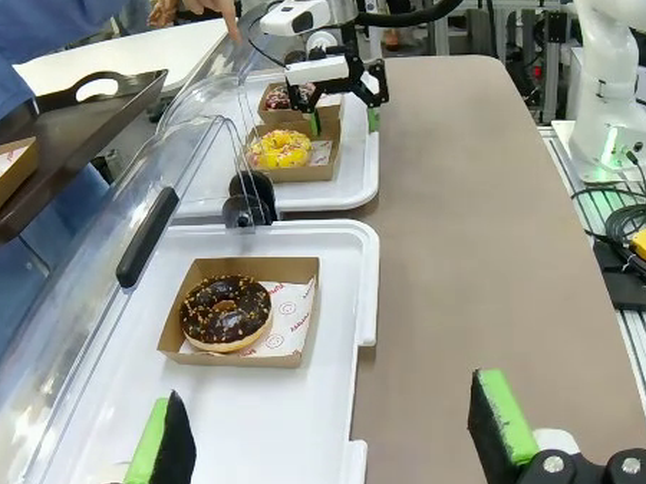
the chocolate donut @ (x=227, y=308) observed depth: 51.0 cm
the point at (x=391, y=483) observed depth: 38.1 cm
the point at (x=439, y=198) observed depth: 65.6 cm
the point at (x=280, y=326) observed depth: 50.7 cm
the point at (x=193, y=145) observed depth: 44.4 cm
the point at (x=221, y=437) observed depth: 41.9 cm
the point at (x=471, y=277) range from camera: 54.4 cm
